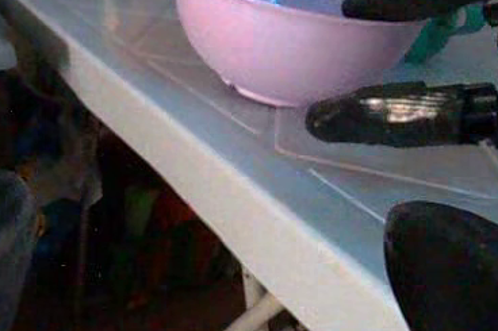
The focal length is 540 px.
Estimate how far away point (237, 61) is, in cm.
27.8
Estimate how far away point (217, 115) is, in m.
0.301
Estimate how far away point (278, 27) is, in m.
0.250
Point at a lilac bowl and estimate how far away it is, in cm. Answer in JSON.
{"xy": [261, 15], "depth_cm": 24.9}
